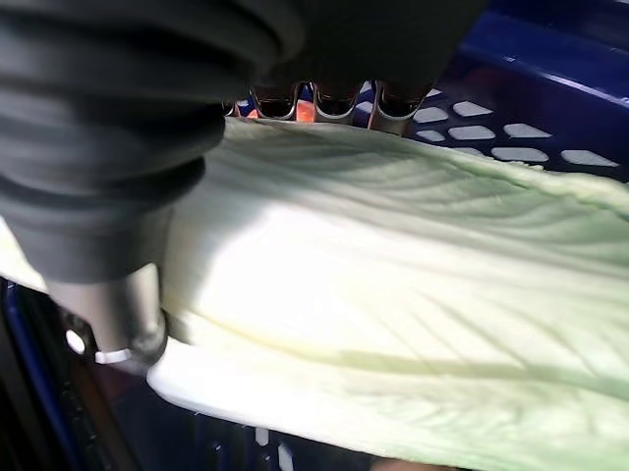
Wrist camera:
Has the point at 249,416 got more than 4 centimeters of space between it and the camera? Return a boolean.

True

Judging by depth only, is the point at 510,287 nearer to the viewer than the point at 351,65? Return a boolean.

False

how far between the point at 285,377 and the point at 305,364
Report lengths in cm.

Measured point to point, the point at 285,377 and the point at 305,364 are 0.8 centimeters apart.

The point at 521,353 — depth, in cm?

The distance between the lens and the point at 521,353 is 9.5 centimeters.

Please report the distance between the lens and the point at 285,377. Report lengths in cm.

From where the picture was taken, the point at 285,377 is about 10.3 centimeters away.

Estimate the distance between the camera and the point at 159,313. Report lengths in cm.

From the lens, the point at 159,313 is about 8.4 centimeters away.

The point at 305,364 — depth, in cm?

The point at 305,364 sits 10.3 centimeters from the camera.

Any idea how far the point at 159,313 is from the point at 351,65, in cm?

The segment joining the point at 159,313 and the point at 351,65 has a length of 8.0 centimeters.

